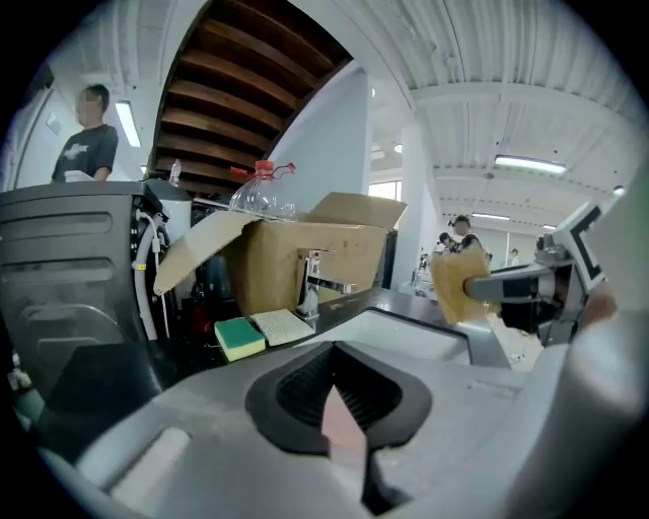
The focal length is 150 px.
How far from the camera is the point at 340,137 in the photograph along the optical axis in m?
0.978

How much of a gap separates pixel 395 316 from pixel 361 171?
888mm

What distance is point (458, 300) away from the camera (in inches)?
6.12

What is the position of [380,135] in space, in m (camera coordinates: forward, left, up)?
(1.978, -0.848, 2.071)

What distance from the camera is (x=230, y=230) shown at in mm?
271

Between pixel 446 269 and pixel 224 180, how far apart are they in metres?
2.235

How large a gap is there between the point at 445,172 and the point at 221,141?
3534 millimetres

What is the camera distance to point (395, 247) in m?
1.562

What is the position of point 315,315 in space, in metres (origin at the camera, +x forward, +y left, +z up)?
(0.370, 0.031, -0.132)

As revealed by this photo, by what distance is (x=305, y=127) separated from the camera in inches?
48.07

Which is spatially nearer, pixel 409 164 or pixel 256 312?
pixel 256 312

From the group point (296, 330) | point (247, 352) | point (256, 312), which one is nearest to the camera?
point (247, 352)

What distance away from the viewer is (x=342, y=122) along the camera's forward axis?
952 millimetres

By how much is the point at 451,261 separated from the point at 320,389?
0.189 metres

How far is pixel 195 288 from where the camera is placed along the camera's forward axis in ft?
2.046

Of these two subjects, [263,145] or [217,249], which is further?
[263,145]

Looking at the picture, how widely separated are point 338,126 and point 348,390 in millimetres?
1487

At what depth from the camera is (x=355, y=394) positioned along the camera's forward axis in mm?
78

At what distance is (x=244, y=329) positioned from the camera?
9.29 inches

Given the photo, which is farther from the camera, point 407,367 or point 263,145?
point 263,145

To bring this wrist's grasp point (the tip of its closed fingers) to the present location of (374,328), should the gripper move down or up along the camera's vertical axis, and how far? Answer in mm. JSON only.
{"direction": "down", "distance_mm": 143}

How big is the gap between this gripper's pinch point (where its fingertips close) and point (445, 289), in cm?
14.8

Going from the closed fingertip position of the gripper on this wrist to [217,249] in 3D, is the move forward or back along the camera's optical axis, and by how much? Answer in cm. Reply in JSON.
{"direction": "forward", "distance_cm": 11.3}

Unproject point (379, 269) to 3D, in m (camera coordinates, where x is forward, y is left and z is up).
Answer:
(1.348, -0.467, -0.055)

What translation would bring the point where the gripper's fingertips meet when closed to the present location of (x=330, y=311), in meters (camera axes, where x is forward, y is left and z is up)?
(0.308, 0.003, -0.083)

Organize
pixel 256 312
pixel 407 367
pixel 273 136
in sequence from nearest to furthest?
pixel 407 367 → pixel 256 312 → pixel 273 136

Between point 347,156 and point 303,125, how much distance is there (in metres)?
0.812
